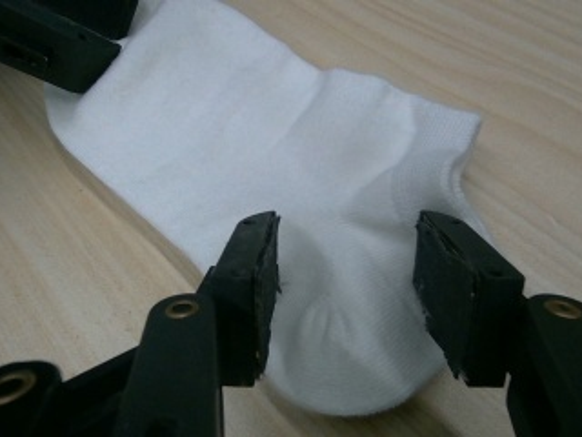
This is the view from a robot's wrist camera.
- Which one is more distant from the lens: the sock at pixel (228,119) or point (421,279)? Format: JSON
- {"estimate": "sock at pixel (228,119)"}
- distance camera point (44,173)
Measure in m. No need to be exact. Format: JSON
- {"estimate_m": 0.15}
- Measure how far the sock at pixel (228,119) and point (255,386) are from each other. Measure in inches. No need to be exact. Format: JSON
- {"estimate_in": 3}
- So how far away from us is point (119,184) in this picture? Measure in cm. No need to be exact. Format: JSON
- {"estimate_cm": 13}
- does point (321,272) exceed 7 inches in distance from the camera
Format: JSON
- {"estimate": false}
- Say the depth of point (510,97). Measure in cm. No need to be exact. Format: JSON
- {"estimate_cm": 14}
